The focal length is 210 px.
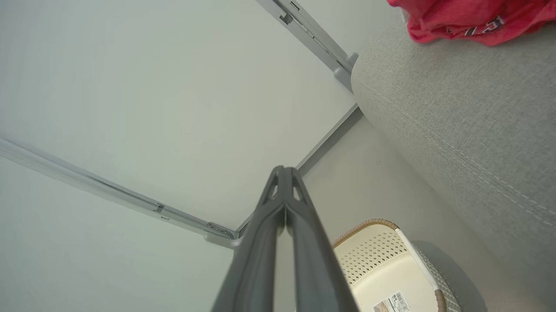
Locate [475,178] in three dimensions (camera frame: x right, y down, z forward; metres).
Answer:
(0.185, 0.021, 0.190)

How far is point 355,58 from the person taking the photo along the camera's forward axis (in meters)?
0.76

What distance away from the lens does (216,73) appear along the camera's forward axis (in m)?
0.76

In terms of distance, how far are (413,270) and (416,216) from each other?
129 millimetres

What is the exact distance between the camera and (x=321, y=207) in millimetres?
830

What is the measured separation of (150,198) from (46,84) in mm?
595

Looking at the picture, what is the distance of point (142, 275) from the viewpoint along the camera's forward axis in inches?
28.96

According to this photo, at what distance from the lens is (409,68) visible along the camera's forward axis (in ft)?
0.97

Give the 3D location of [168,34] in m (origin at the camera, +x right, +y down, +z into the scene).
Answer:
(-0.355, -0.401, 0.682)

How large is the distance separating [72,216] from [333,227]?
0.92 metres

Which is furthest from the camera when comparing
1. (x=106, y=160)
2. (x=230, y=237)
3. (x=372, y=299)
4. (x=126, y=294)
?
(x=230, y=237)

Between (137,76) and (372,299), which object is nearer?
(372,299)

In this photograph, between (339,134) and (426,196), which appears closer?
(426,196)

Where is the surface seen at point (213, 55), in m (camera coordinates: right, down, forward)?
(-0.221, -0.348, 0.728)

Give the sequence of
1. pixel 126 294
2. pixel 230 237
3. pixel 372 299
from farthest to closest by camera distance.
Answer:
1. pixel 230 237
2. pixel 126 294
3. pixel 372 299

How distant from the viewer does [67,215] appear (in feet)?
2.33

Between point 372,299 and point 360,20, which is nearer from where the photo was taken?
point 372,299

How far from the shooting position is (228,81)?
0.78 meters

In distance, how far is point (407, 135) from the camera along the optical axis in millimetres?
288

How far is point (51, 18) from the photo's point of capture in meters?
0.62

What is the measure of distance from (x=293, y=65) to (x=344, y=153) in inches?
15.86

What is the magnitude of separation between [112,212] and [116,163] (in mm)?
216

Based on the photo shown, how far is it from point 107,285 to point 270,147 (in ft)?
2.46
